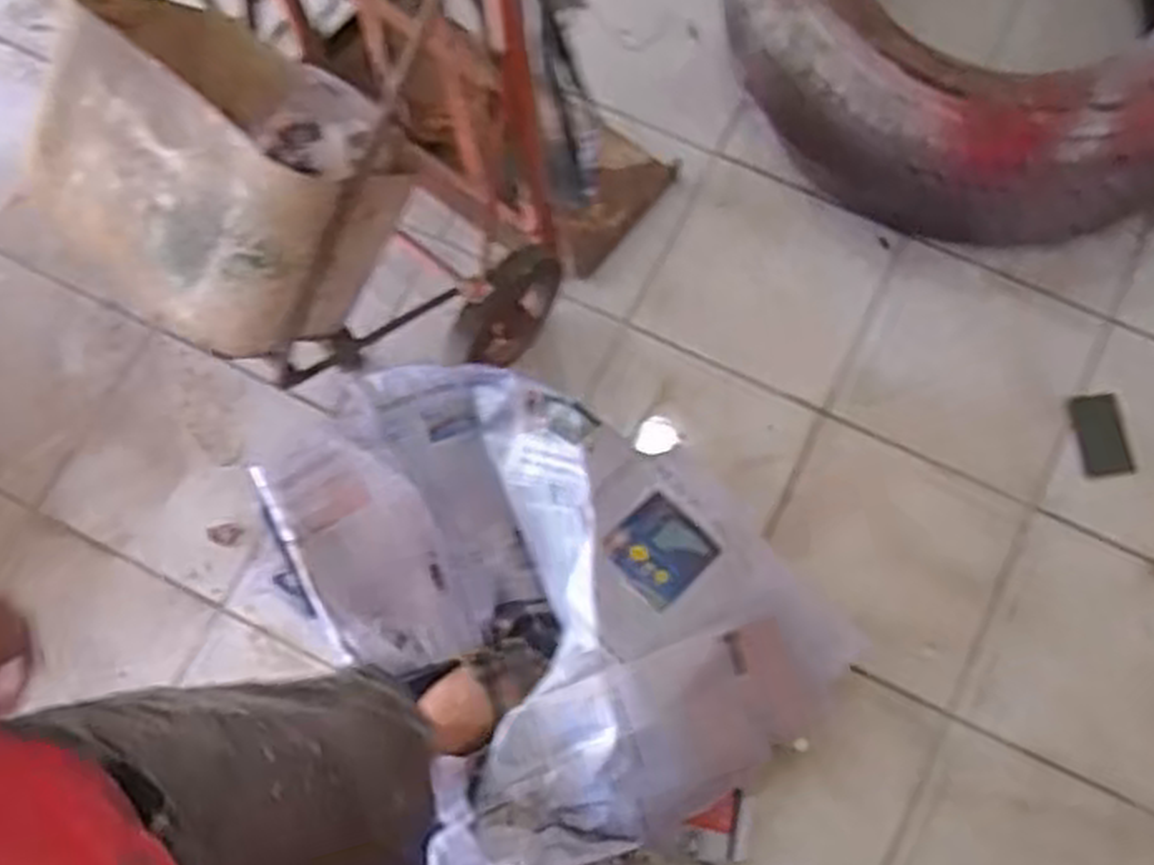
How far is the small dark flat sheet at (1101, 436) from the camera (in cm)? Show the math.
Edges: (1088, 394), (1110, 478)
Actual span ≈ 11.7 cm
Span in pixels = √((1110 − 1088)² + (478 − 394)²) = 87 px
Focal length ≈ 1040 px
Depth = focal length × actual span ÷ span in pixels = 1040 × 11.7 ÷ 87 = 139.9 cm
